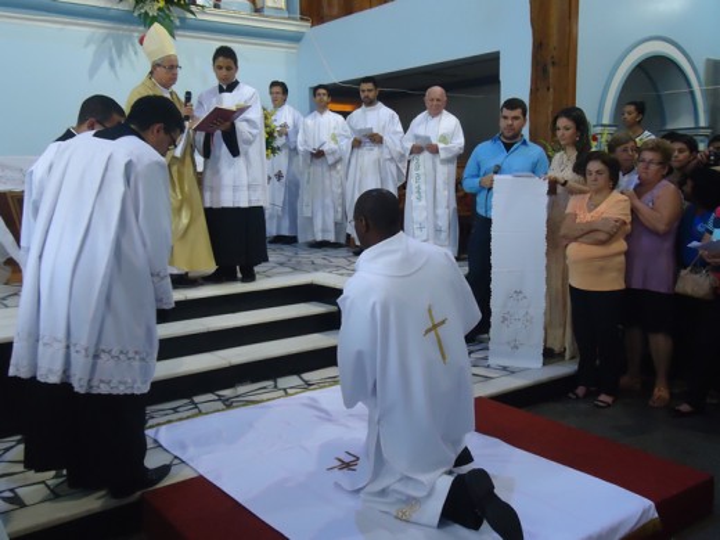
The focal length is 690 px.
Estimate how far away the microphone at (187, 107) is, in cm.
527.0
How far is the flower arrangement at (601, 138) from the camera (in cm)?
683.6
